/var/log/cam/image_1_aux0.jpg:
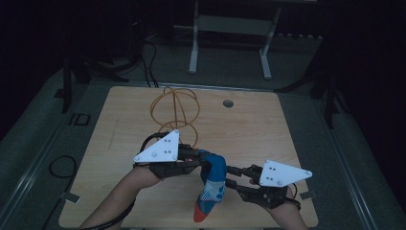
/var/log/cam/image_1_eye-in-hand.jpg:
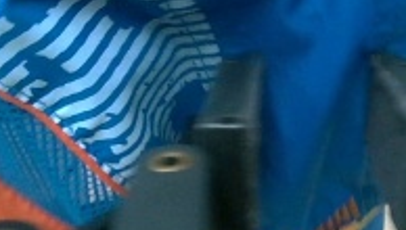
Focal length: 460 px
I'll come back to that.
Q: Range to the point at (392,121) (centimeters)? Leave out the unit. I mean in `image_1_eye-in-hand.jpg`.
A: 8.1
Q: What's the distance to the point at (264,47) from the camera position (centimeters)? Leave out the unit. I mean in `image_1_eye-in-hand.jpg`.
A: 12.1
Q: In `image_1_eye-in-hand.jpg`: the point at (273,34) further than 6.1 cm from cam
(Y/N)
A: Y
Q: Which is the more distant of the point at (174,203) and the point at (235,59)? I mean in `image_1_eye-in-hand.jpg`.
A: point at (235,59)
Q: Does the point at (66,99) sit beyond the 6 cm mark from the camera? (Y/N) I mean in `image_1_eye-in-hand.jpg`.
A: Y
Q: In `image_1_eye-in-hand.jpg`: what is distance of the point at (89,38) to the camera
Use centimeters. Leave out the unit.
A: 12.2
